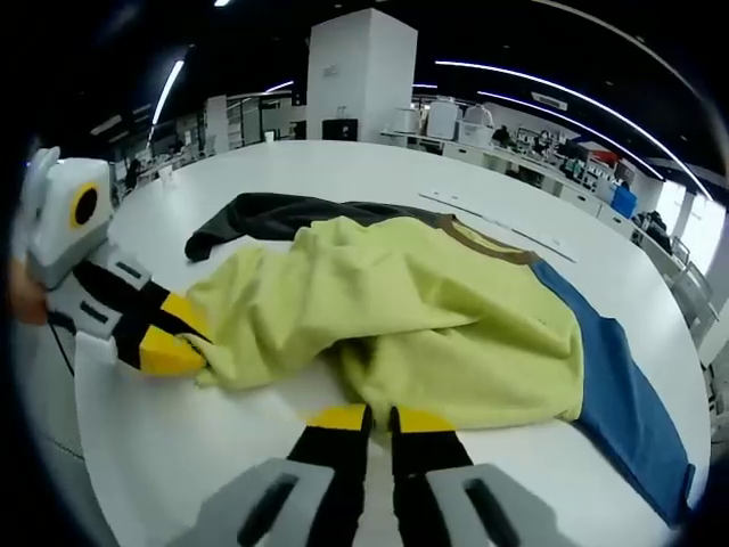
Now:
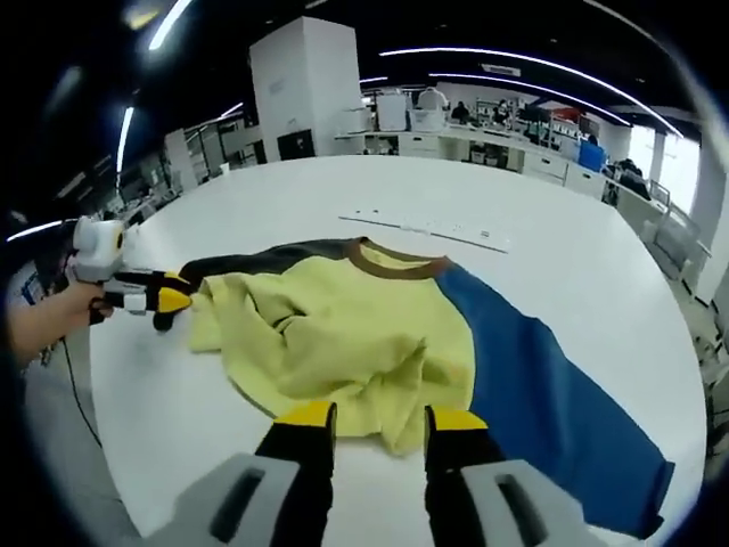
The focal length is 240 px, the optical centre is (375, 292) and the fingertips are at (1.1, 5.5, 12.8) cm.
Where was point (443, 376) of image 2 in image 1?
[556, 351]
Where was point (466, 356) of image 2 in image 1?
[575, 338]
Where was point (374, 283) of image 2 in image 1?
[476, 256]
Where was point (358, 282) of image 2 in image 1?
[460, 251]
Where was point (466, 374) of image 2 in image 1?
[577, 353]
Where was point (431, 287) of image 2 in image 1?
[528, 273]
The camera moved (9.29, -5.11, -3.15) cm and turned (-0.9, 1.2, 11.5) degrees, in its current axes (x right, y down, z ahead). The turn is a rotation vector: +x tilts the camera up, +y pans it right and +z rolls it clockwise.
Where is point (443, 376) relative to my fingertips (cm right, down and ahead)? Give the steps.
Same point in image 1: (556, 351)
Lens distortion: too large to triangulate
Depth ≈ 17.0 cm
Right of the camera ≈ 5.2 cm
Down from the camera ≈ 6.4 cm
Offset = (right, down, depth) - fingertips = (5.2, 6.4, 17.0) - (1.1, 5.5, 12.8) = (4.1, 0.9, 4.2) cm
Is that point where the fingertips would close? no
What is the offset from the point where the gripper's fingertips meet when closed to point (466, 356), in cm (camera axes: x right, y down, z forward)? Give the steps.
Same point in image 1: (575, 338)
Lens distortion: too large to triangulate
Depth ≈ 17.7 cm
Right of the camera ≈ 7.2 cm
Down from the camera ≈ 5.1 cm
Offset = (right, down, depth) - fingertips = (7.2, 5.1, 17.7) - (1.1, 5.5, 12.8) = (6.1, -0.4, 4.9) cm
Is that point where the fingertips would close? no
